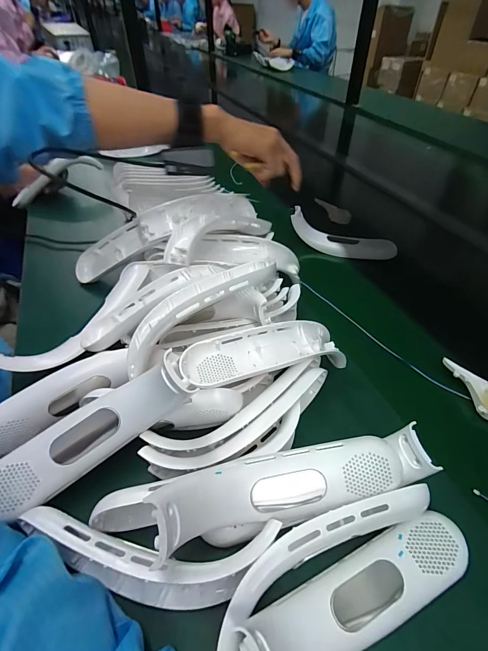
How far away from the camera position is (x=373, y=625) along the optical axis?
21.4 cm

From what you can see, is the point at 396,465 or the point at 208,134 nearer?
the point at 396,465

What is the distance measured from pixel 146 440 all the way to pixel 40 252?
0.467 m

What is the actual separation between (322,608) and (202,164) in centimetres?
48.9

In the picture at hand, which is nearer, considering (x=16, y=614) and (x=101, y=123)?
(x=16, y=614)

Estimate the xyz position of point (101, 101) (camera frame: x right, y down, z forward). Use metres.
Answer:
(-0.166, -0.262, 0.396)

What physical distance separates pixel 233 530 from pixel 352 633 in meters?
0.103

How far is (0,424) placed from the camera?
0.307 meters

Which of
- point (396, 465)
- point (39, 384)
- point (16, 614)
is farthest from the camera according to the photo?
point (39, 384)

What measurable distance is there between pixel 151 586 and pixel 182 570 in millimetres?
52

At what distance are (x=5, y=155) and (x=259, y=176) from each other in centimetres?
31.5

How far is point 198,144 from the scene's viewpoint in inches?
17.92

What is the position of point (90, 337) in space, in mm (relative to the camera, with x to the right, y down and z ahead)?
(-176, 15, 383)

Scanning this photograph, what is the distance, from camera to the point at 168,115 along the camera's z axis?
405 mm

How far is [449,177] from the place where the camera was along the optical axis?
3.597 feet

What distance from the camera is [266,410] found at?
0.304 meters

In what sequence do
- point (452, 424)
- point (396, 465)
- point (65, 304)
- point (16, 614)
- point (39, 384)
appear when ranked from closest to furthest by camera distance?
1. point (16, 614)
2. point (396, 465)
3. point (39, 384)
4. point (452, 424)
5. point (65, 304)

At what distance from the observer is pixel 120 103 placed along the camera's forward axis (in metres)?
0.399

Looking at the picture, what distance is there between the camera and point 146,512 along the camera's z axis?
0.901 feet

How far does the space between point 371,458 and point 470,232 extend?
24.97 inches

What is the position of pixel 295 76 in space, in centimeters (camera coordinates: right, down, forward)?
(34.1, -162.4, 213.5)

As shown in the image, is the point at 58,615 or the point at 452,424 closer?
the point at 58,615

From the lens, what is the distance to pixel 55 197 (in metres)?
0.781
